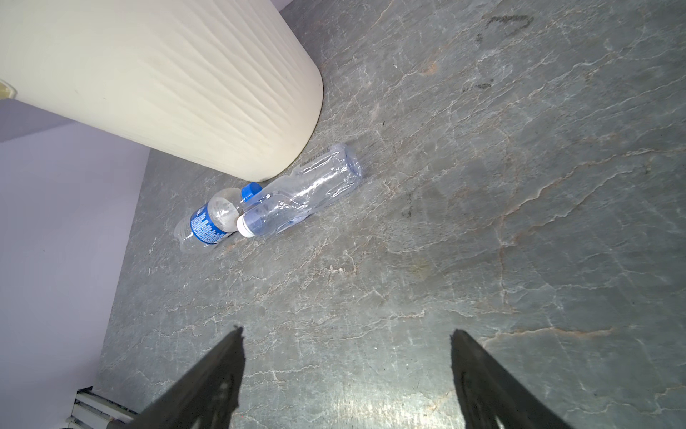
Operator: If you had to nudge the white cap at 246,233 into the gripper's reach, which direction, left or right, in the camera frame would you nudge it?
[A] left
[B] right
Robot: [B]
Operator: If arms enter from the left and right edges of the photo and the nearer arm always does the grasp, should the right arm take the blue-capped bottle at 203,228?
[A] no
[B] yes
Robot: [A]
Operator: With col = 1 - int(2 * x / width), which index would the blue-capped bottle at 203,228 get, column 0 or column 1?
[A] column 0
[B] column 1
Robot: [B]
